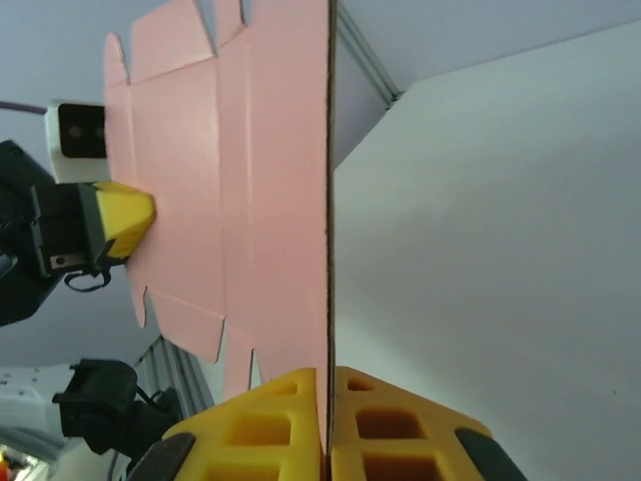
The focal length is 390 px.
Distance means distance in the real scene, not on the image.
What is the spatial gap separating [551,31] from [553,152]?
0.892 feet

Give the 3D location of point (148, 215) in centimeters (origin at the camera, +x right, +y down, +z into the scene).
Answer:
(-10.9, -1.5, 24.5)

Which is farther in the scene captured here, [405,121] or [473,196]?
[405,121]

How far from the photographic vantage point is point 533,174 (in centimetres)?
41.6

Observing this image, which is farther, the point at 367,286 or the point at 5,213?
the point at 367,286

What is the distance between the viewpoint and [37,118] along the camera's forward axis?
0.634 meters

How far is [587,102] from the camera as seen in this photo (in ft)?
1.434

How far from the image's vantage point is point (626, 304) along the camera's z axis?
27.0 cm

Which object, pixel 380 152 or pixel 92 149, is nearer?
pixel 92 149

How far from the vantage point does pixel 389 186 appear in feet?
1.984

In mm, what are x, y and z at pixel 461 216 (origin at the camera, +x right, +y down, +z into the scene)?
(158, -26, 446)

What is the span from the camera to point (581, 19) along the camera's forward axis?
52.5cm

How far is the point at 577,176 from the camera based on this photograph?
374mm

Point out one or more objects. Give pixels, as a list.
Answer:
- sheet (250,180)

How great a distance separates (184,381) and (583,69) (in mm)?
706

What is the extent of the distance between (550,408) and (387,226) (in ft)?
1.023

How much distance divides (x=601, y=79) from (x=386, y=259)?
1.063ft

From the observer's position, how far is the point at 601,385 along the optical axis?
0.247 metres
